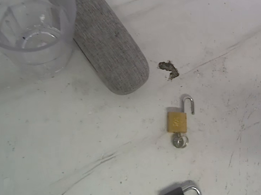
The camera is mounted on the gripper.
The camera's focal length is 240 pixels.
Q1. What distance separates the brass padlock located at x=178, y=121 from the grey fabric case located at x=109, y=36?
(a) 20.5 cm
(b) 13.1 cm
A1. b

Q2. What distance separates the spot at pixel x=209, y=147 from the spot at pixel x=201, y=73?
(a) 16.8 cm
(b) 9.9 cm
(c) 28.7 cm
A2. b

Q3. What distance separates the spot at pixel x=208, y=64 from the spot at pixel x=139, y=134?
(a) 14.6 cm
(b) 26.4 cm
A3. a

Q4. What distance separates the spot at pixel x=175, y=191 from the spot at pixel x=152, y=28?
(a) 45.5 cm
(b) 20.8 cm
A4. b

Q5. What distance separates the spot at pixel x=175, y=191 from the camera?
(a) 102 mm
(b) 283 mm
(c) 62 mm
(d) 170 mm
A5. b

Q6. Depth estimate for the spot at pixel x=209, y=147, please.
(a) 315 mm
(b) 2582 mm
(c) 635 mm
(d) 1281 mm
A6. a

